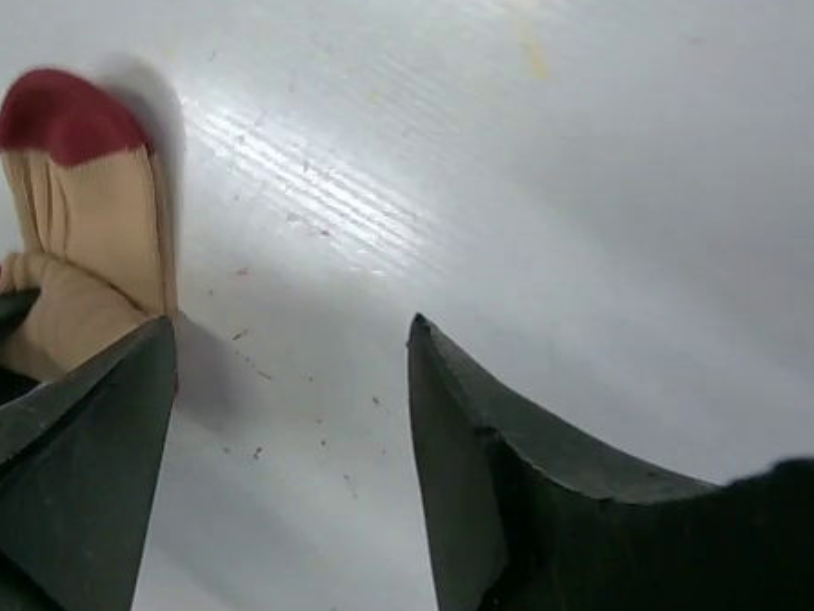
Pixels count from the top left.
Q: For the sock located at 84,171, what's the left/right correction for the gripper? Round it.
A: 0.09 metres to the left
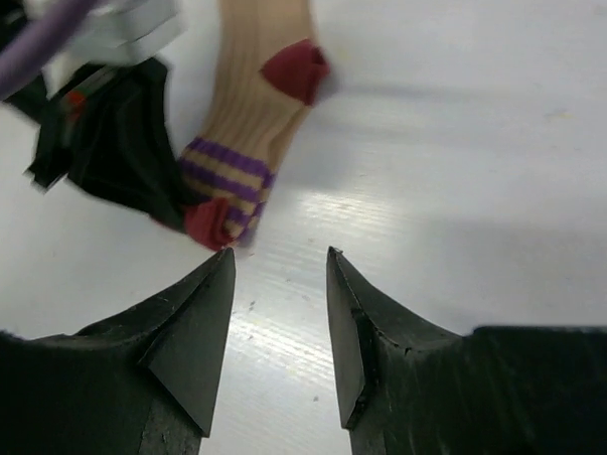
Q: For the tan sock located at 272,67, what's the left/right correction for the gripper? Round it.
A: 0.01 metres to the left
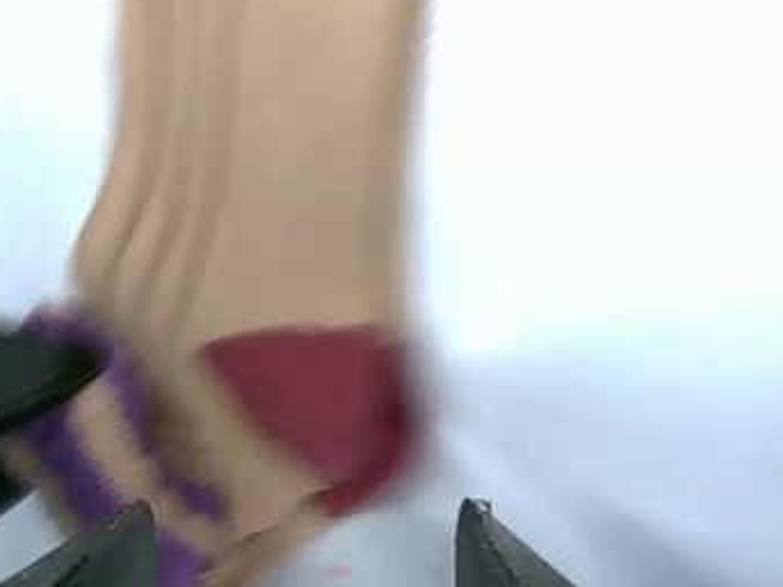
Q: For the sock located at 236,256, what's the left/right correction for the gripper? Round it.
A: 0.02 metres to the left
